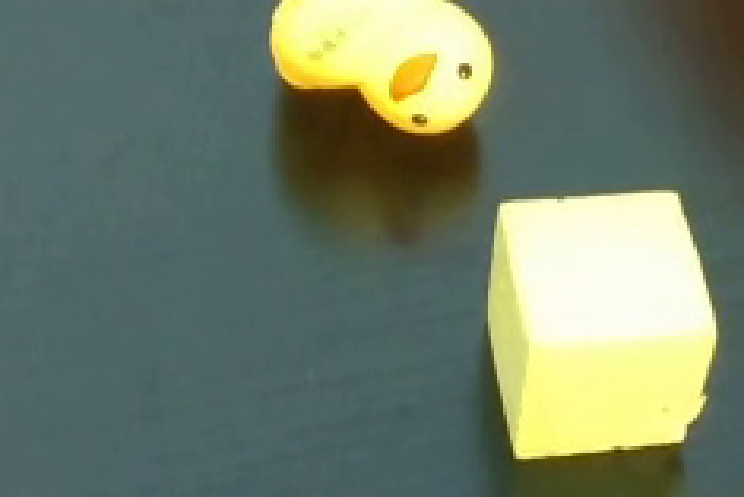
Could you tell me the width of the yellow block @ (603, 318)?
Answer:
4.4 centimeters.
